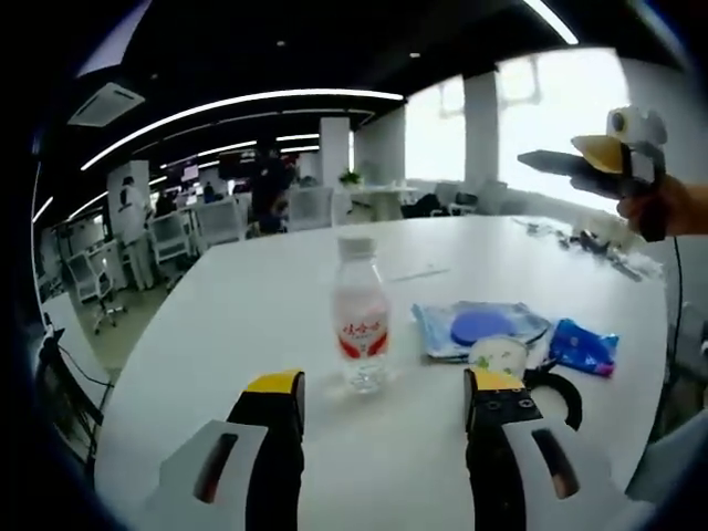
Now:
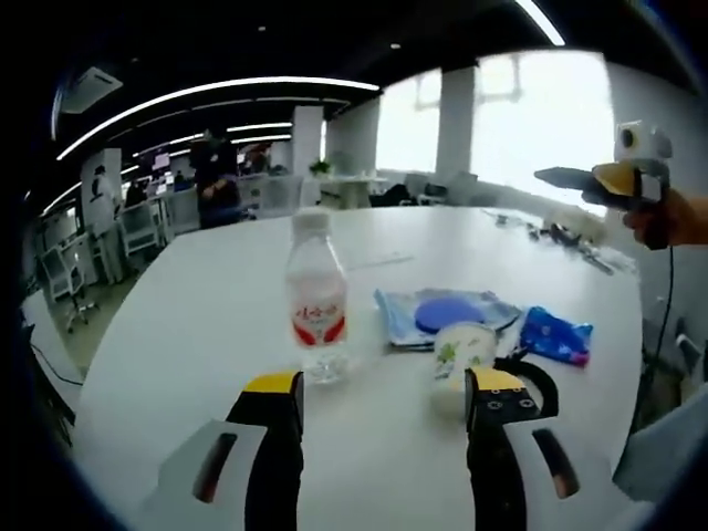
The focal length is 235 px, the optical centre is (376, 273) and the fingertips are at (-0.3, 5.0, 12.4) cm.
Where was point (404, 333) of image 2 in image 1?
[441, 346]
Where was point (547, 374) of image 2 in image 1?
[572, 385]
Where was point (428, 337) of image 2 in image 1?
[463, 350]
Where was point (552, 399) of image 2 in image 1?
[576, 410]
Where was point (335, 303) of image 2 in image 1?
[378, 320]
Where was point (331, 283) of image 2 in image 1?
[375, 301]
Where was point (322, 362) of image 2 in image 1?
[362, 373]
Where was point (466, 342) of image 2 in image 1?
[499, 354]
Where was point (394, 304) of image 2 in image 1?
[431, 318]
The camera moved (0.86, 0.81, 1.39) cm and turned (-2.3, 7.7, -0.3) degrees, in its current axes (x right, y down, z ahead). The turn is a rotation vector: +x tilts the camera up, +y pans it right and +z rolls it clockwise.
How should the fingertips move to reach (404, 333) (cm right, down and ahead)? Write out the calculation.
Match in image 1: (441, 346)
Lens distortion: small
Without the rotation = (441, 346) rotated by (2.3, -7.7, 0.3) degrees = (407, 334)
Shift in x = 407 - 404 = 3 px, too small to triangulate
Depth: about 30.2 cm
Right of the camera: about 3.7 cm
Down from the camera: about 8.0 cm
Offset = (right, down, depth) - fingertips = (3.7, 8.0, 30.2) - (-0.3, 5.0, 12.4) = (4.0, 3.0, 17.8) cm
Is that point where the fingertips would close? no
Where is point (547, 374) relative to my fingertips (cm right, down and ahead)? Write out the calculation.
Match in image 1: (572, 385)
Lens distortion: too large to triangulate
Depth: about 21.3 cm
Right of the camera: about 21.0 cm
Down from the camera: about 12.5 cm
Offset = (right, down, depth) - fingertips = (21.0, 12.5, 21.3) - (-0.3, 5.0, 12.4) = (21.3, 7.5, 8.9) cm
Is that point where the fingertips would close? no
